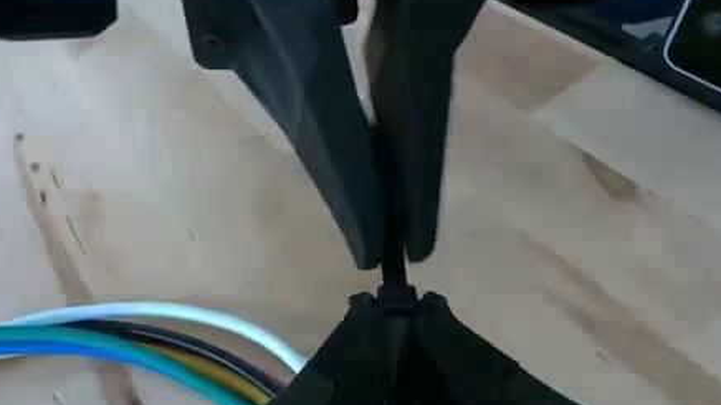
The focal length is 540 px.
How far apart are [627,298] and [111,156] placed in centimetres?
21.6

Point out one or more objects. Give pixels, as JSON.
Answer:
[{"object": "cables", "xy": [146, 336]}]

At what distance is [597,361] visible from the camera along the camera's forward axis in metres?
0.161

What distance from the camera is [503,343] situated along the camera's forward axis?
0.548ft

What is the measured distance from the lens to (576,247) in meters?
0.186

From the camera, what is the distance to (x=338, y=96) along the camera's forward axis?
0.335 ft

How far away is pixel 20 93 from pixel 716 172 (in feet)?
1.061

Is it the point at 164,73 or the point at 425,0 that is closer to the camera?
the point at 425,0

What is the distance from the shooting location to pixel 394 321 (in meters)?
0.091

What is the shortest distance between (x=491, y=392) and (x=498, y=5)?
25.4cm

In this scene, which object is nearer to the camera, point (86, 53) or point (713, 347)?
point (713, 347)

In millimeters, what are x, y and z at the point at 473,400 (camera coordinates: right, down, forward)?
(13, 24, 63)

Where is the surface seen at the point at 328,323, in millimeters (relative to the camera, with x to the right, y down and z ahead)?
(-11, 40, 177)

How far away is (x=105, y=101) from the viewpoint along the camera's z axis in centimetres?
26.6

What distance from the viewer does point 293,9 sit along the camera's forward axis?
0.095m

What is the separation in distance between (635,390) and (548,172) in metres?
0.086

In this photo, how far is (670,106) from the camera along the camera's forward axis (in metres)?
0.222
